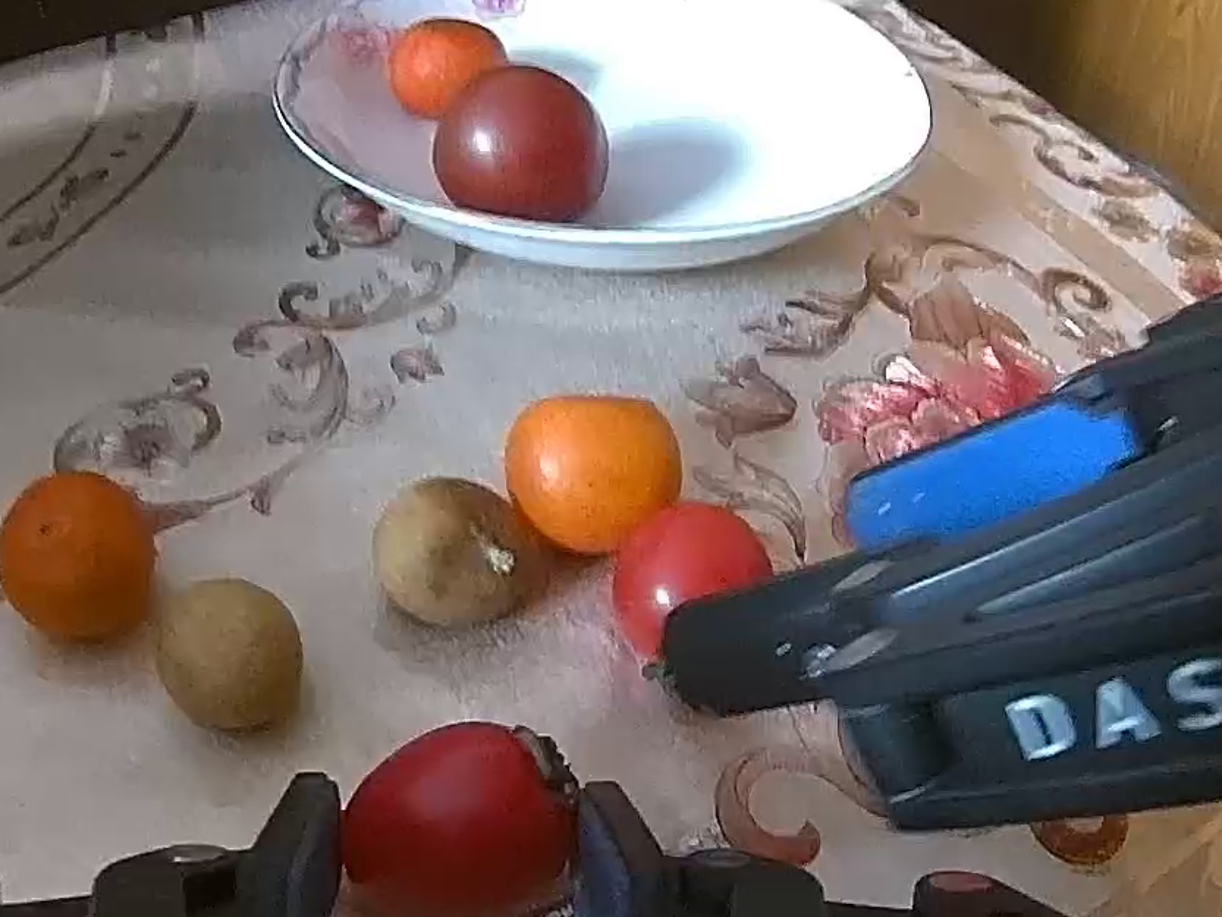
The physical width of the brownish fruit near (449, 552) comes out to 29mm.
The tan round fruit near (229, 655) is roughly 26mm across.
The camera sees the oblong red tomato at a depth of 139mm.
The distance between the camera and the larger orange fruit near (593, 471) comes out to 195mm.
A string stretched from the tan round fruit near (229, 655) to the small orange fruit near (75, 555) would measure 36mm.
